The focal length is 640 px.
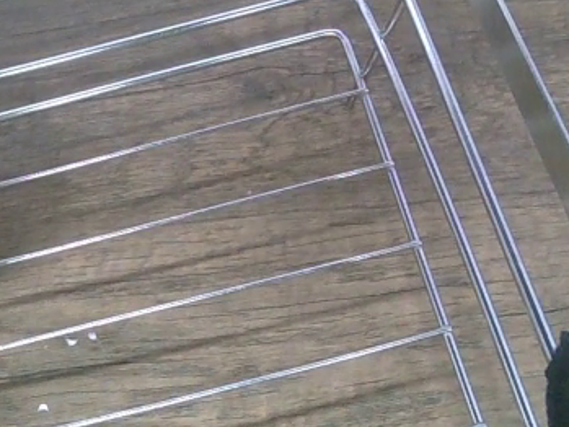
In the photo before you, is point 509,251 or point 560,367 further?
point 509,251

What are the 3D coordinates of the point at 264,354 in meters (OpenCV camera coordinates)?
(-0.008, 0.051, 0.240)

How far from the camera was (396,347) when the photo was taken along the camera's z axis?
24.0 cm

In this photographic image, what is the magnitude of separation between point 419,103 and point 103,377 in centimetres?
16.5

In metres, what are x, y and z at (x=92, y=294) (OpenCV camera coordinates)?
(-0.075, 0.031, 0.247)

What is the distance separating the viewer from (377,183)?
0.256 meters

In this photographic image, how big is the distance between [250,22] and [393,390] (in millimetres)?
162

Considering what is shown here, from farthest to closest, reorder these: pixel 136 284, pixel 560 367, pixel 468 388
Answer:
1. pixel 136 284
2. pixel 468 388
3. pixel 560 367

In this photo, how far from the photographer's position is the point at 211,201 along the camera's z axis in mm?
256

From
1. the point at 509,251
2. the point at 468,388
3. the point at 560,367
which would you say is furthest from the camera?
the point at 468,388

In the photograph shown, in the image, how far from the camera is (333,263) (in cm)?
24.5

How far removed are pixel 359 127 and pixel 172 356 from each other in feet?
0.381

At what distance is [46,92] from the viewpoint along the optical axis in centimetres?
27.1

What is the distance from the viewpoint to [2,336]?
24.3 centimetres

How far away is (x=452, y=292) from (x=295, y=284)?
0.058 metres

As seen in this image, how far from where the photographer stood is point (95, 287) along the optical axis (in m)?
0.248

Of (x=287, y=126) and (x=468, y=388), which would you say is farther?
(x=287, y=126)

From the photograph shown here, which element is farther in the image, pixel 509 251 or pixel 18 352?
pixel 18 352

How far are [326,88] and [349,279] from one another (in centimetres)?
8.0

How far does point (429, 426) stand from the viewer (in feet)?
0.764

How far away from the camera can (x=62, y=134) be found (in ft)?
0.869

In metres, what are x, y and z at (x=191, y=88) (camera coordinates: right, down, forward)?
(-0.040, -0.054, 0.269)

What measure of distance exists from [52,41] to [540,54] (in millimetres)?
214
